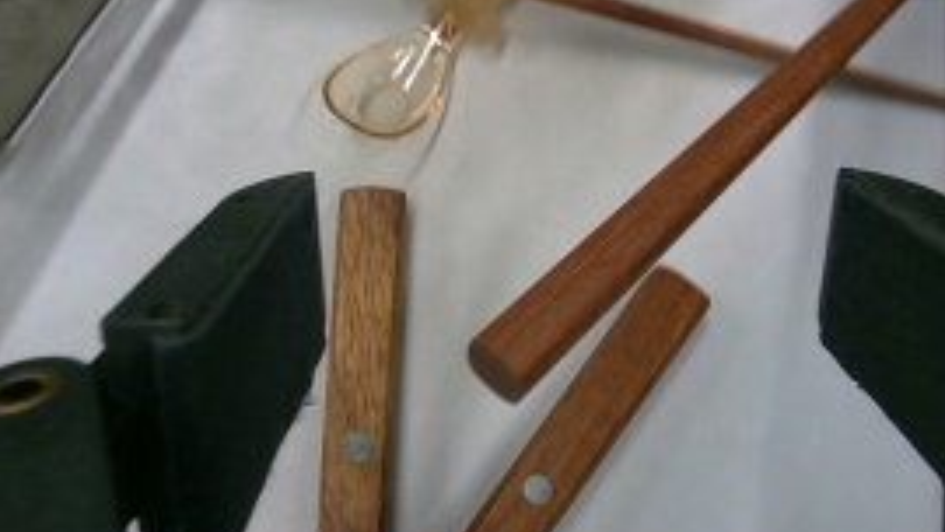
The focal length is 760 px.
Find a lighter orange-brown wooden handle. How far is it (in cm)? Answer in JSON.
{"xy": [512, 526], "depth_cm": 15.3}
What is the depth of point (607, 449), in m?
0.164
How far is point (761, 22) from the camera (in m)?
0.236
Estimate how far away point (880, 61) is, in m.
0.235
